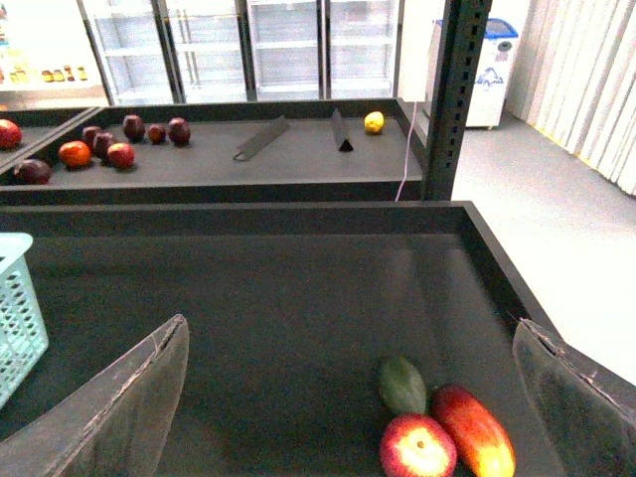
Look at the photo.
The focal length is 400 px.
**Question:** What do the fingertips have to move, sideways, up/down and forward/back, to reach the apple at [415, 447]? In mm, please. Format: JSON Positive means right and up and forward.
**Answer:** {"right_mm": 95, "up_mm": -327, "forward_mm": 177}

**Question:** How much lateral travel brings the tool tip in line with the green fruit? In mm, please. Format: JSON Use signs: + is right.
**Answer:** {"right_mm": 98}

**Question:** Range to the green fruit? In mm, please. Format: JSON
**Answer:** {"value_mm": 497}

